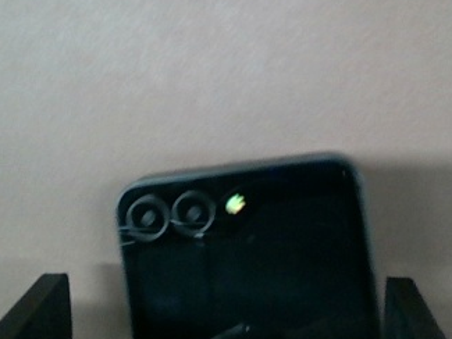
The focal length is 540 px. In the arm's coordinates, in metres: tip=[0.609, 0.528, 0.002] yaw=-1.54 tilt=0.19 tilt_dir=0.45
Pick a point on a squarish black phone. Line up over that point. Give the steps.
Squarish black phone: pixel (245, 295)
Going straight down, the gripper lands at: (232, 290)
Gap right in the picture ≈ 0.005 m
Gap up in the picture ≈ 0.001 m
Picture right, in the arm's axes = (cos(yaw), sin(yaw)) = (cos(-1.54), sin(-1.54)) = (0.031, -1.000)
Picture up, in the arm's axes = (-sin(yaw), cos(yaw)) = (1.000, 0.031)
Move = gap right × picture right + gap up × picture up = 0.005 × (0.031, -1.000) + 0.001 × (1.000, 0.031) = (0.001, -0.005) m
Target = tip + move = (0.609, 0.528) + (0.001, -0.005) = (0.610, 0.523) m
Length of the move = √(0.001² + (-0.005)²) = 0.005 m
Already lined up (within 0.02 m)? 0.005 < 0.02, so yes
